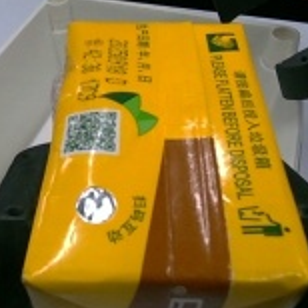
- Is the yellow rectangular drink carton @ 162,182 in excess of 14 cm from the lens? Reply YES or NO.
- NO.
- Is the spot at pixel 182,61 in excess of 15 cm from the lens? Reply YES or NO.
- NO.
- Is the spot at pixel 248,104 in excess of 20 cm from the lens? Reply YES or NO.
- NO.
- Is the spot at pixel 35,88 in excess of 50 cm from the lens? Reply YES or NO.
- NO.
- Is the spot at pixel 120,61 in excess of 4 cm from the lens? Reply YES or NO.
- YES.
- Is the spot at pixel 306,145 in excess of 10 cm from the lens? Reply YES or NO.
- YES.
